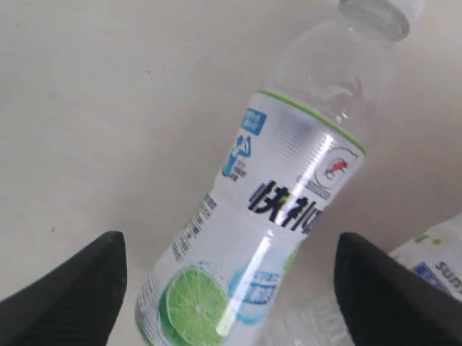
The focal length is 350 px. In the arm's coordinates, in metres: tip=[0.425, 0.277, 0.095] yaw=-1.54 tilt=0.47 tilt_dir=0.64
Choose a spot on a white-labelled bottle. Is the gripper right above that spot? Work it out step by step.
White-labelled bottle: at (441, 260)
Spot straight below the gripper: (263, 229)
Error right in the image ~ 0.080 m
Error up in the image ~ -0.010 m
Image right, in the arm's axes = (cos(yaw), sin(yaw)) = (cos(-1.54), sin(-1.54)) = (0.031, -1.000)
Image up, in the arm's axes = (-sin(yaw), cos(yaw)) = (1.000, 0.031)
Move = error right * image right + error up * image up = 0.080 * (0.031, -1.000) + (-0.010) * (1.000, 0.031) = (-0.008, -0.080) m
Goal = tip + move = (0.425, 0.277) + (-0.008, -0.080) = (0.417, 0.197) m
Distance to move = sqrt((-0.008)**2 + (-0.080)**2) = 0.080 m
Lined up (within 0.02 m)? 0.080 >= 0.02, so no
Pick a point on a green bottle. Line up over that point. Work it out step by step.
Green bottle: at (288, 195)
Spot straight below the gripper: (263, 229)
Error right in the image ~ 0.012 m
Error up in the image ~ 0.018 m
Image right, in the arm's axes = (cos(yaw), sin(yaw)) = (cos(-1.54), sin(-1.54)) = (0.031, -1.000)
Image up, in the arm's axes = (-sin(yaw), cos(yaw)) = (1.000, 0.031)
Move = error right * image right + error up * image up = 0.012 * (0.031, -1.000) + 0.018 * (1.000, 0.031) = (0.018, -0.011) m
Goal = tip + move = (0.425, 0.277) + (0.018, -0.011) = (0.443, 0.266) m
Distance to move = sqrt(0.018**2 + (-0.011)**2) = 0.021 m
Lined up already (within 0.02 m)? 0.021 >= 0.02, so no
